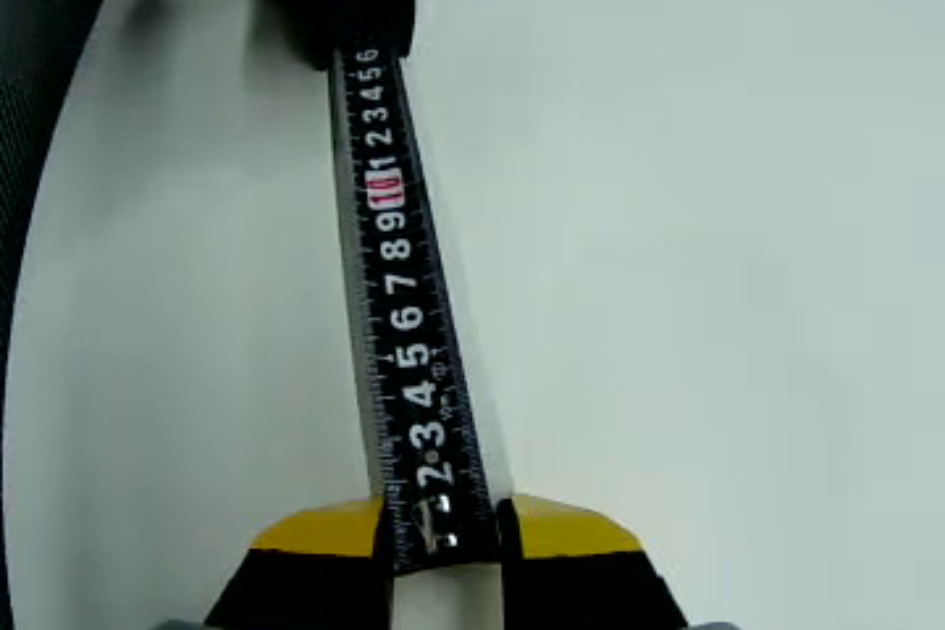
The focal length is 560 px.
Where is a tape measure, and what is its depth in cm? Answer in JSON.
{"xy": [413, 387], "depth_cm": 12.5}
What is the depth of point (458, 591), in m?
0.115
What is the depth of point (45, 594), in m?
0.111
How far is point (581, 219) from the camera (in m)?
0.162
